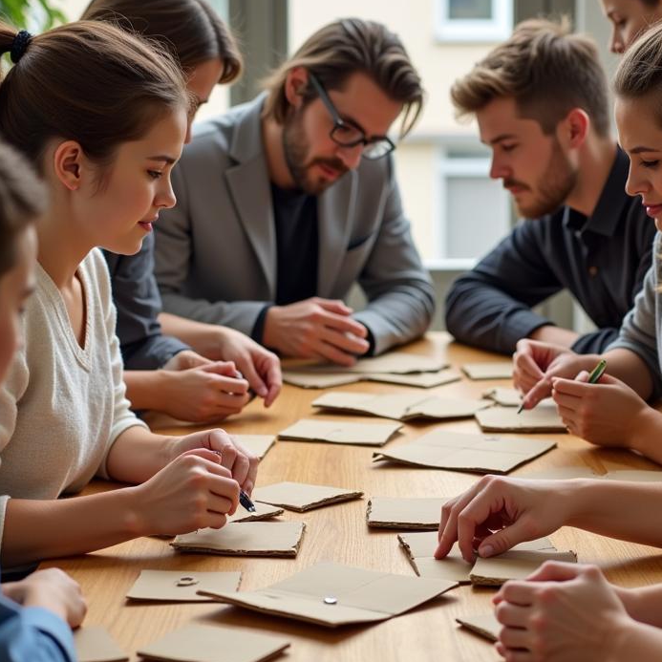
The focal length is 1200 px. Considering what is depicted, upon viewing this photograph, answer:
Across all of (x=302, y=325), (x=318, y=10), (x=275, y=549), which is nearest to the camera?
(x=275, y=549)

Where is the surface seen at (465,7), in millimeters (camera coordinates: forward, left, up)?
(3750, -418, 1005)

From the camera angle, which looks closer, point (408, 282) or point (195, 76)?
point (195, 76)

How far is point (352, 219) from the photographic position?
2946 millimetres

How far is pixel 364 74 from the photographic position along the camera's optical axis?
2.66 metres

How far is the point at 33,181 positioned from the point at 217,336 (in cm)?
131

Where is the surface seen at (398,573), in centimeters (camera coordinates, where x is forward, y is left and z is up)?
(130, -7, -26)

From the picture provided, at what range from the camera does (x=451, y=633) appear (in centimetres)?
114

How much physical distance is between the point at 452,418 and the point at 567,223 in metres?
0.77

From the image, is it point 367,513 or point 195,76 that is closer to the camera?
point 367,513

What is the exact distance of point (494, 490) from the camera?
1.34 meters

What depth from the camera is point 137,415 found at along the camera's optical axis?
210cm

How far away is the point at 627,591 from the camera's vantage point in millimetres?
1140

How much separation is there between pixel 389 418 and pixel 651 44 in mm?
755

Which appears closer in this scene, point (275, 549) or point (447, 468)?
point (275, 549)

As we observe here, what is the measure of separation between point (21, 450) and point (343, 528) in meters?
0.40

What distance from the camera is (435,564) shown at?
1.32 metres

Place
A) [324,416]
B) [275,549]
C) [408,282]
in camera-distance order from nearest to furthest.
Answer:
1. [275,549]
2. [324,416]
3. [408,282]

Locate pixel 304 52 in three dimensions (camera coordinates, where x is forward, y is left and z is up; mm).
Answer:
(2755, 61, 635)

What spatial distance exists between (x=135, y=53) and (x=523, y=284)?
1510mm

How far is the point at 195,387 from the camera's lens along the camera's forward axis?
2.01 metres

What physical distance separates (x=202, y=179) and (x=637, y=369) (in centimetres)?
114

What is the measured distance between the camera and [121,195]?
1.57 m
